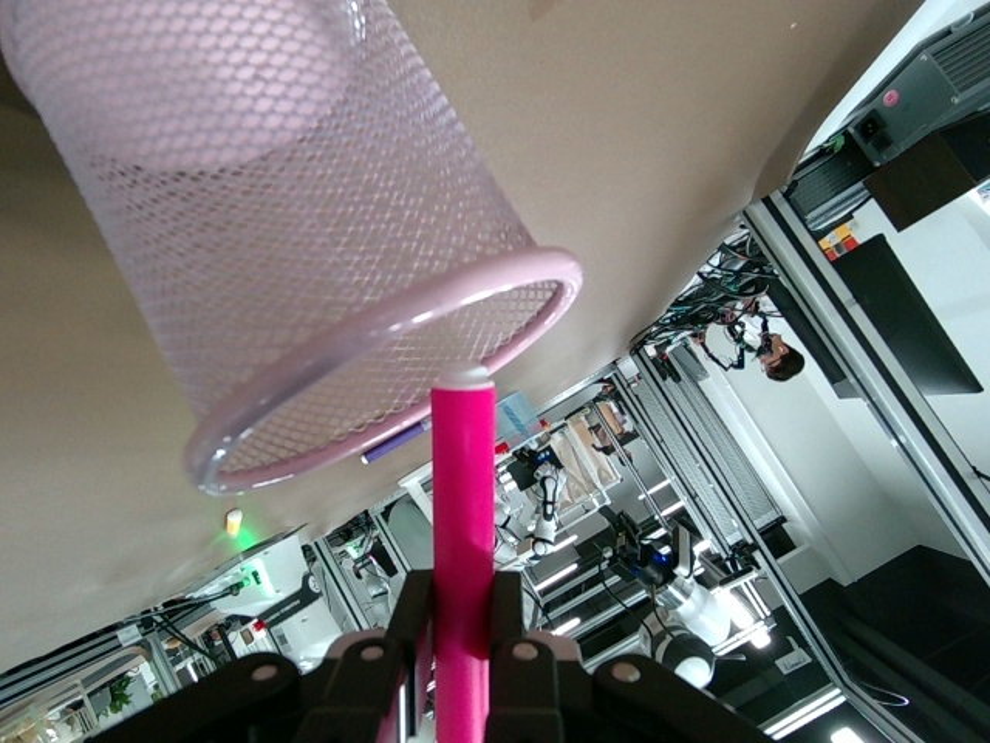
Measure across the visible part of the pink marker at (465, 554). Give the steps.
Physical size ≈ 1.3 cm
Edges: (435, 554), (492, 554)
Apparent size = 492 - 435 = 57 px
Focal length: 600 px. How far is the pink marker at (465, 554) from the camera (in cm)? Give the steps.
Depth = focal length · physical size / apparent size = 600 · 1.3 / 57 = 13.7 cm
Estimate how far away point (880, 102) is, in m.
0.563
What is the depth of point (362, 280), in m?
0.099
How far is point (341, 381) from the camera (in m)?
0.158
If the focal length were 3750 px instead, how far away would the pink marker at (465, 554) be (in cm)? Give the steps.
Depth = focal length · physical size / apparent size = 3750 · 1.3 / 57 = 85.5 cm
